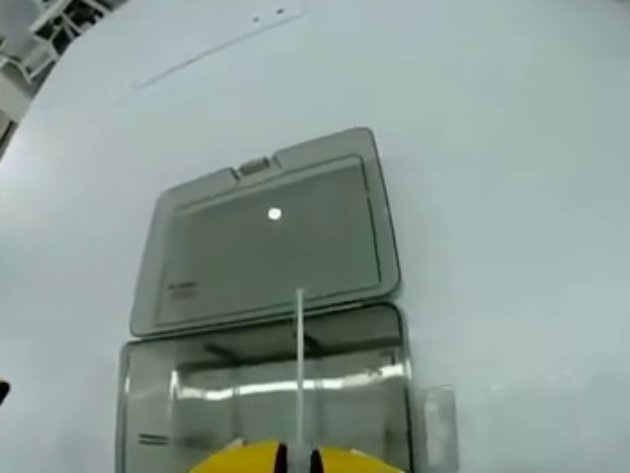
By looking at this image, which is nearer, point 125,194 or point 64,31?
point 125,194

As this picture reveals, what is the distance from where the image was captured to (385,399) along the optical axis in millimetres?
181

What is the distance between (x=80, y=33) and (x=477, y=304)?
12.448 feet

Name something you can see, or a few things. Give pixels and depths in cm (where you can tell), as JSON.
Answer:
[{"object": "box", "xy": [208, 376], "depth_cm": 22.1}, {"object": "divider", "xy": [300, 356]}]

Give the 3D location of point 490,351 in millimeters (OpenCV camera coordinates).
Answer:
(90, 57, 175)

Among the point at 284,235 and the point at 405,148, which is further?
the point at 405,148

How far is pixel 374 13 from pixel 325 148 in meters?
0.221

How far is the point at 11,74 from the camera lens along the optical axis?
96.80 inches

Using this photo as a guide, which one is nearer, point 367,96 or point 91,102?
point 367,96

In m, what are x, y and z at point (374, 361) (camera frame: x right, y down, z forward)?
(0.032, 0.066, 0.192)

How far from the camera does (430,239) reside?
0.216 meters

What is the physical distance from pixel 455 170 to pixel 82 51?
38.22 inches

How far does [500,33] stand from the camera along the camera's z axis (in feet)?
0.918

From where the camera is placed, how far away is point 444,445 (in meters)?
0.127

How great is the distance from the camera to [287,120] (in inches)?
12.15

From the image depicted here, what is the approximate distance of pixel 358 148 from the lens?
230 millimetres

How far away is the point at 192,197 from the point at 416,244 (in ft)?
0.522

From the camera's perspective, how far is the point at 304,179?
0.794 feet
